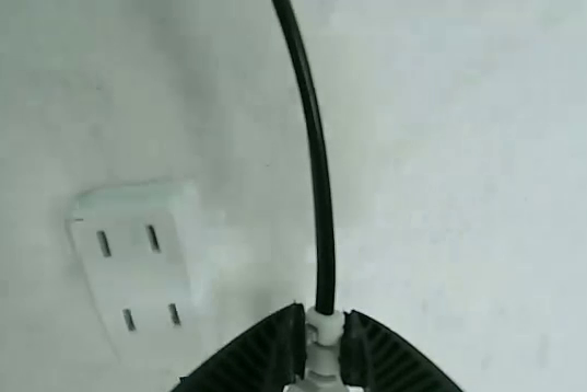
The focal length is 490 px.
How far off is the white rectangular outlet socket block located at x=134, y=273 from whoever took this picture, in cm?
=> The distance from the camera to the white rectangular outlet socket block located at x=134, y=273 is 14.8 centimeters.
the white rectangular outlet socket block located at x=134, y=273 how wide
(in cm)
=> To fit around the white rectangular outlet socket block located at x=134, y=273, the fingers should spread 3.6 centimeters.
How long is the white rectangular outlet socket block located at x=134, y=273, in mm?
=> Measured end to end, the white rectangular outlet socket block located at x=134, y=273 is approximately 58 millimeters.
